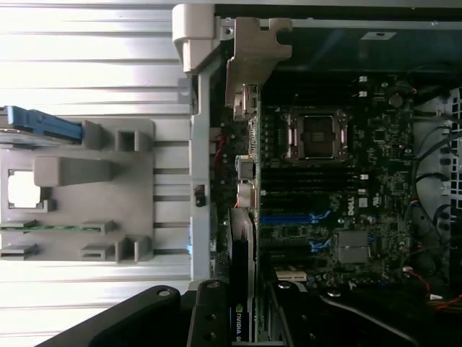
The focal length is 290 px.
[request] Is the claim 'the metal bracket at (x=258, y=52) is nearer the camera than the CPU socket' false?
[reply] no
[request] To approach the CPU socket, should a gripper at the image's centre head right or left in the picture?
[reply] right
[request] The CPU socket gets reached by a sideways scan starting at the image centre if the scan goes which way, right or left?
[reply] right
